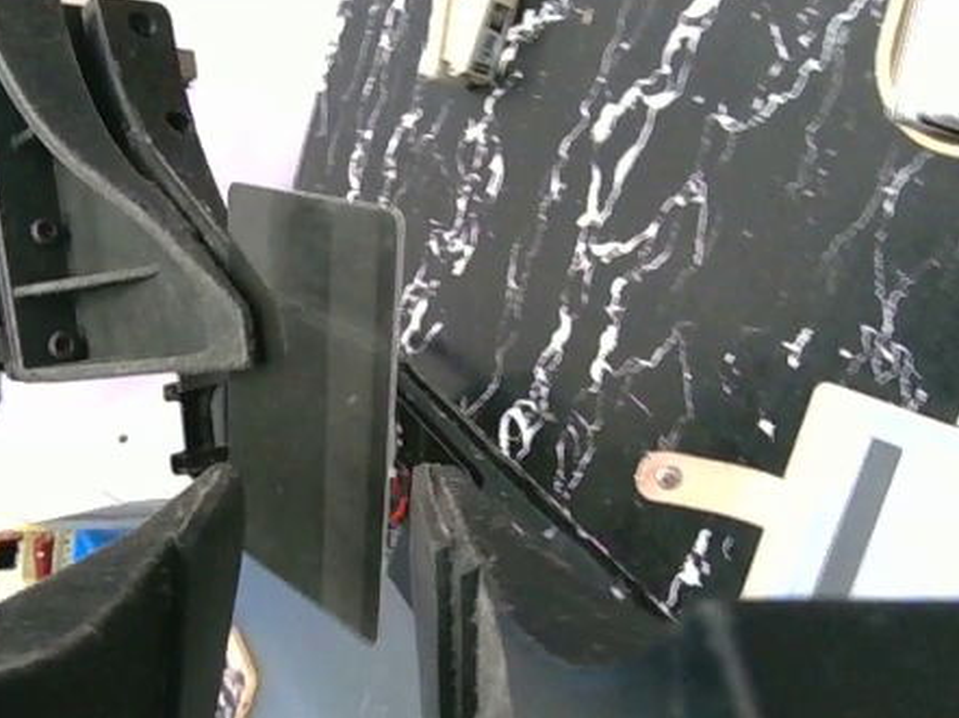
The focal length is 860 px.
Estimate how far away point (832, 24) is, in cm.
32.9
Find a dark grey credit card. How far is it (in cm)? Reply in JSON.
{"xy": [315, 395], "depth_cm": 17.0}
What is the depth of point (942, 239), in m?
0.289
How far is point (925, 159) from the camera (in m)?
0.296
